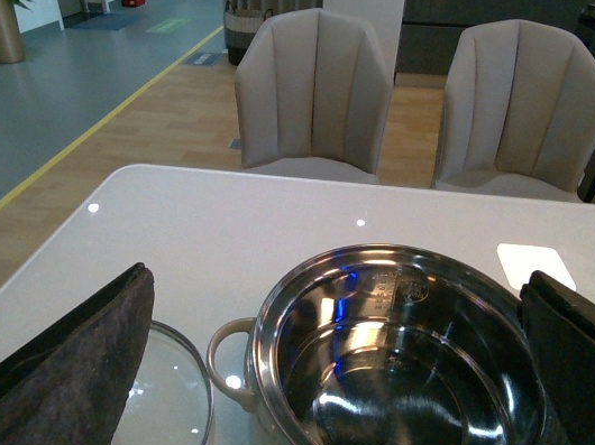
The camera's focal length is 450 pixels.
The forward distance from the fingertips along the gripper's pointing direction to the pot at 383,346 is 22.4 centimeters.
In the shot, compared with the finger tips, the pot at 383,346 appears lower.
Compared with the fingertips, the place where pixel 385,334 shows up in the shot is lower.
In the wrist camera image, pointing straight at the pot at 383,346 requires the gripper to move down.
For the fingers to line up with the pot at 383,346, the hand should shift 8.0 centimeters to the right.
